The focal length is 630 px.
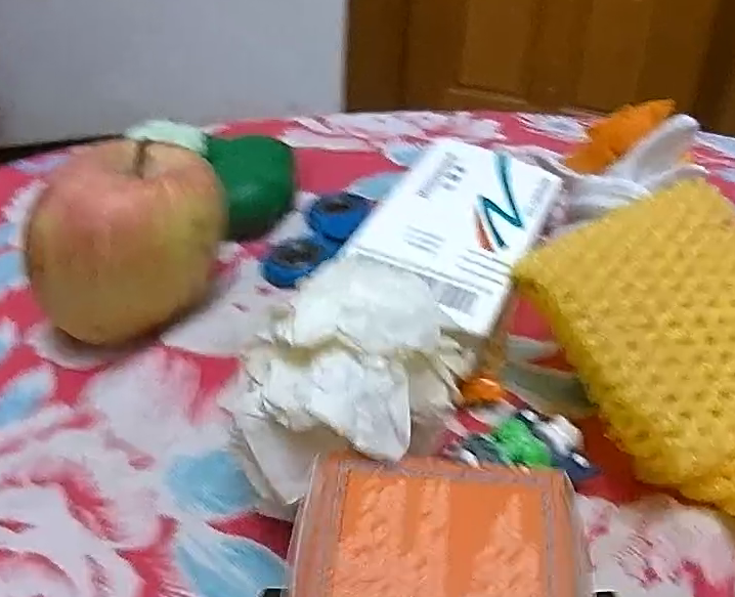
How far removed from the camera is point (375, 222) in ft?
0.649

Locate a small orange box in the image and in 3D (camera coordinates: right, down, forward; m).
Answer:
(435, 576), at (0.011, 0.046, 0.097)

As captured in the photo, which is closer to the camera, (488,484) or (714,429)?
(488,484)

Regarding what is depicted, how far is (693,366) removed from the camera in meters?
0.152

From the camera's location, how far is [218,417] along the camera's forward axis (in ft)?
0.620

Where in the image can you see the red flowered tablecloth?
(0,560)

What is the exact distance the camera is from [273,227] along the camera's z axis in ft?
0.921

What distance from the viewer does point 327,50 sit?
4.771 ft

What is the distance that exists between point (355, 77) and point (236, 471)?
1425 mm

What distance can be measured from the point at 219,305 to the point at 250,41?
1.418 metres

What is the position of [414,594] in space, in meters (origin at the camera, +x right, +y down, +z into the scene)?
(0.007, 0.048, 0.094)

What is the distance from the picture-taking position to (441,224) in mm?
198

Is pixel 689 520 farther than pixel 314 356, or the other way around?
pixel 689 520

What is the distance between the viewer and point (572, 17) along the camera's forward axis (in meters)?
1.495

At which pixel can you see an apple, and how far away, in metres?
[123, 243], 0.186 metres

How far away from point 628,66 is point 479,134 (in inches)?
54.51

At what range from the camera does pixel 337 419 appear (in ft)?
0.379

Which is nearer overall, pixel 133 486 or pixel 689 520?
pixel 689 520

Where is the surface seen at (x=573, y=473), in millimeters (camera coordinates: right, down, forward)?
(55, 46, 159)

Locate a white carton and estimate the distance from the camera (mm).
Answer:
[461,232], 196 mm

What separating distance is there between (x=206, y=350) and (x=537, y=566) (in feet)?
0.474
